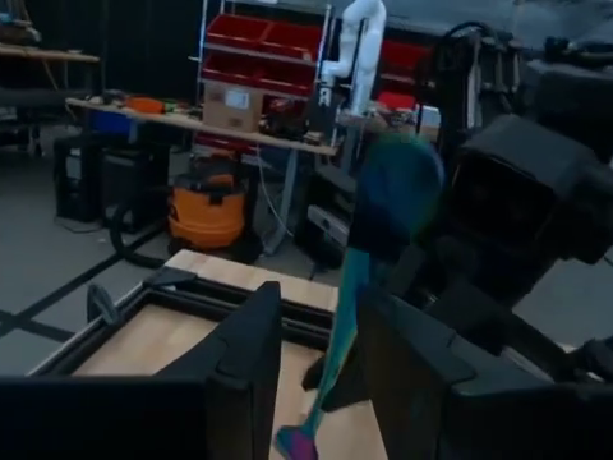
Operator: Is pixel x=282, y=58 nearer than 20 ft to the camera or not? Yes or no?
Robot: yes
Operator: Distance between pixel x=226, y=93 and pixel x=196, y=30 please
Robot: about 6.2 ft
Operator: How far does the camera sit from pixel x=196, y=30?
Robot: about 12.9 ft
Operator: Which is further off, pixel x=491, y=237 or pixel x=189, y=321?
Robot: pixel x=189, y=321
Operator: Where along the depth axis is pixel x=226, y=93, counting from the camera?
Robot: about 8.2 ft
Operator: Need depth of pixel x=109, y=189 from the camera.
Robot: about 8.6 ft
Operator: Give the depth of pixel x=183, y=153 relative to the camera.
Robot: about 12.3 ft
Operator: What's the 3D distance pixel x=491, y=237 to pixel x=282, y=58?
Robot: about 12.4 ft
